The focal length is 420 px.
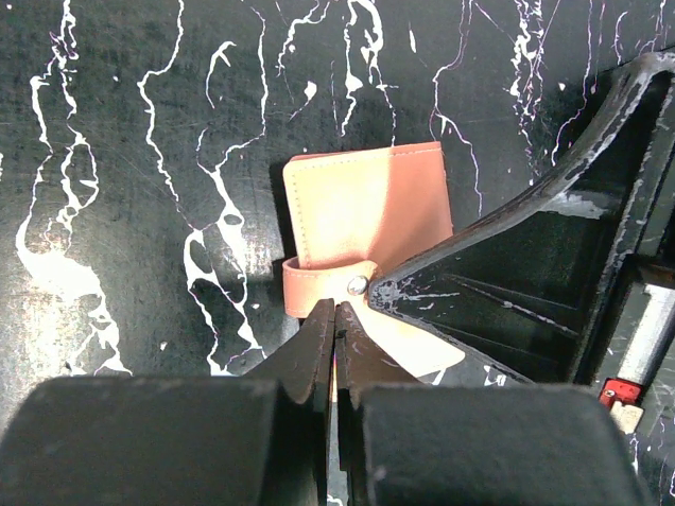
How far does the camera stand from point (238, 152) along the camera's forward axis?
0.558 ft

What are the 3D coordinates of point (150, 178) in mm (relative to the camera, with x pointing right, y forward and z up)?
(-71, 158, 28)

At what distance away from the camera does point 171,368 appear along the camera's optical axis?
0.165 meters

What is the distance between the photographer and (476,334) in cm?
15.3

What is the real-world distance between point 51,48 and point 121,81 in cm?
2.3

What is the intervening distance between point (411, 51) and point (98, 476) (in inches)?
8.28

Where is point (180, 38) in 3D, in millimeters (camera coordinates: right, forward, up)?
(-60, 159, 83)

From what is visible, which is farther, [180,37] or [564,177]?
[180,37]

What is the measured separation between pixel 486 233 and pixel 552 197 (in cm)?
2.4

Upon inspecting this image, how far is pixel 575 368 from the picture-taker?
0.125 m

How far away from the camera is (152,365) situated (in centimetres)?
16.2

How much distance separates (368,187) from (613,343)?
4.04 inches

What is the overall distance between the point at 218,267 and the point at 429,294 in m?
0.085

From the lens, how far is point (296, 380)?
78 millimetres

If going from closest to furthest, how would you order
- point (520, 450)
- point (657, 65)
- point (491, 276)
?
point (520, 450)
point (657, 65)
point (491, 276)

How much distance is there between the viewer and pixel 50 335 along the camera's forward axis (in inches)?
5.82

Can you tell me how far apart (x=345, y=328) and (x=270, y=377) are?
1.52 inches

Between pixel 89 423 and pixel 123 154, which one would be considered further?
pixel 123 154

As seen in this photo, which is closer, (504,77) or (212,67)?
(212,67)

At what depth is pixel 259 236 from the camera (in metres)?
0.175

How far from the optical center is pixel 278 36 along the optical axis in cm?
17.3

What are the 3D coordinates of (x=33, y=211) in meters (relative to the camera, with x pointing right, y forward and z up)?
(-0.106, 0.144, 0.014)

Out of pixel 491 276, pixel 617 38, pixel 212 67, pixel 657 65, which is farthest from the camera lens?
pixel 617 38
